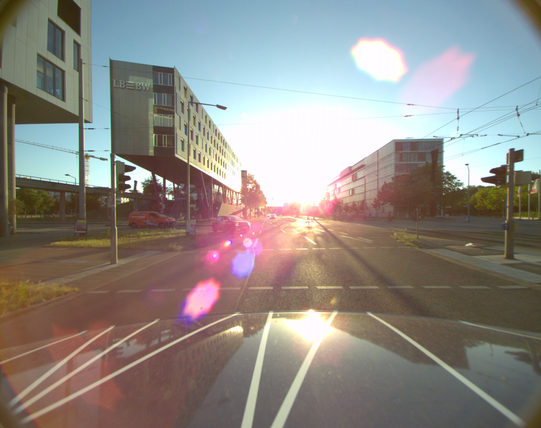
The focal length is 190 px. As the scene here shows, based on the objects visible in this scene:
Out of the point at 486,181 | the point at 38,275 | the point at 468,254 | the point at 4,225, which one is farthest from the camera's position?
the point at 4,225

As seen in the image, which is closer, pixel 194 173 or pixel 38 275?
pixel 38 275

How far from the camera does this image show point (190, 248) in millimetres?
9386

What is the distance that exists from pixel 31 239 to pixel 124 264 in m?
12.1

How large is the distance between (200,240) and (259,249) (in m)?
4.89

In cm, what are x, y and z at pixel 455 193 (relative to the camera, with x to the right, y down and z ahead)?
(5049, -609, 5209)

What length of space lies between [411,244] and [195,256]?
9.42 metres

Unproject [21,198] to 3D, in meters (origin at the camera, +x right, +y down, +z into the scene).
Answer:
(-19.05, -1.36, 14.45)

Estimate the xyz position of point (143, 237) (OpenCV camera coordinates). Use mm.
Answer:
(-9369, 1565, 13947)

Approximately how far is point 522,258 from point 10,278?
1456 centimetres

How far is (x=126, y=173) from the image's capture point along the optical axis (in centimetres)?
591

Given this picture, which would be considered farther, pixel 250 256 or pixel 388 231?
pixel 388 231

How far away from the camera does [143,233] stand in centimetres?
1555

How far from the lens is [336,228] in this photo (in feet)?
60.4

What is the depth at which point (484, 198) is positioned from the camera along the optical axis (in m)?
60.6

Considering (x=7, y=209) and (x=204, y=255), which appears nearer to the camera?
(x=204, y=255)

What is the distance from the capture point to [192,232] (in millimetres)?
13503

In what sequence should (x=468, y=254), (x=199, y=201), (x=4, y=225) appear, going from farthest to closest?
(x=199, y=201) > (x=4, y=225) > (x=468, y=254)

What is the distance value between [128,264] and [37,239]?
12.1 meters

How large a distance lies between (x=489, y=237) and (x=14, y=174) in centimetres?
3253

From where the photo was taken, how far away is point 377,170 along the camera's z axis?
75.2 metres

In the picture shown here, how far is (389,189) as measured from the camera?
52016mm

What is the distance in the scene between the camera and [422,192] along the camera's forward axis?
4237 centimetres
